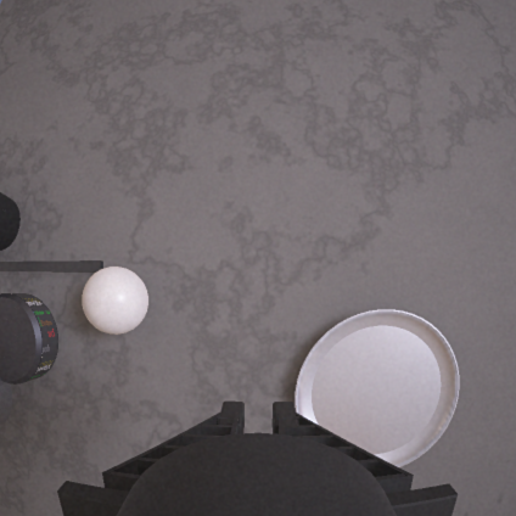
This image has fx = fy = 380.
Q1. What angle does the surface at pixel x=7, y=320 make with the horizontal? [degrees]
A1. 0

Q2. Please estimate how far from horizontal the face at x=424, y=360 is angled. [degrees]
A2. 0

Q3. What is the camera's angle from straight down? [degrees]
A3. 6

